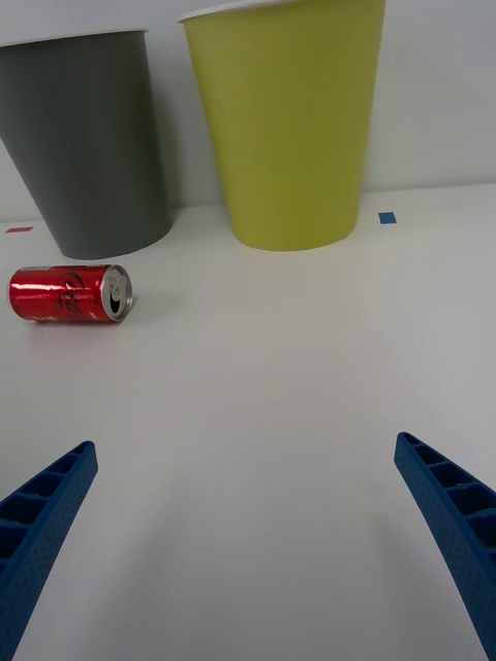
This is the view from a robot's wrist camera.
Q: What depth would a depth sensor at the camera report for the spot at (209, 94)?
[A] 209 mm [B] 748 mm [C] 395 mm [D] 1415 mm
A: C
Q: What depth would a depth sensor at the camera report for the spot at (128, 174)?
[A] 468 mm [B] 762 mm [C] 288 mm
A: A
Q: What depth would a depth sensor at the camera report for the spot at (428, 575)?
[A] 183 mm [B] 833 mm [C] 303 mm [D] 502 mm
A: A
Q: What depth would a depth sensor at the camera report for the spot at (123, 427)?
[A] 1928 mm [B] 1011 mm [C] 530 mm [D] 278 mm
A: D
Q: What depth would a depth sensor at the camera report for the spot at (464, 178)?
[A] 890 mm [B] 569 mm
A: B
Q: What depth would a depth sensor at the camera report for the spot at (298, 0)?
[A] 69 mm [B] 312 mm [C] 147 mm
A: B
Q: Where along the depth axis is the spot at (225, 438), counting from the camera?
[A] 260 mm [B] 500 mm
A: A
